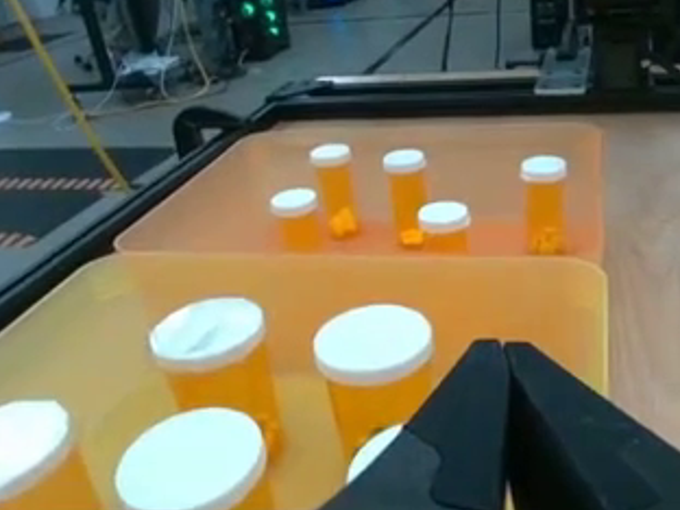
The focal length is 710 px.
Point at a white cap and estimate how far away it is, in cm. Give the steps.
Position in the image: (190, 467)
Edge pixels: (120, 462), (264, 462)
Apparent size = 264 - 120 = 144 px
Real size ~ 4.4 cm
Depth = focal length * real size / apparent size = 710 * 4.4 / 144 = 21.7 cm
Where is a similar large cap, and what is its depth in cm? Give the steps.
Position in the image: (210, 332)
Edge pixels: (152, 353), (264, 316)
Apparent size = sqrt((264 - 152)**2 + (353 - 316)**2) = 118 px
Real size ~ 4.4 cm
Depth = focal length * real size / apparent size = 710 * 4.4 / 118 = 26.5 cm
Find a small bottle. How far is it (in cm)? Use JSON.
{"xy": [3, 474], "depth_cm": 21.6}
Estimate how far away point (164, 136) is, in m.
3.469
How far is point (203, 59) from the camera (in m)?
4.254
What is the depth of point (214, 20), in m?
4.234
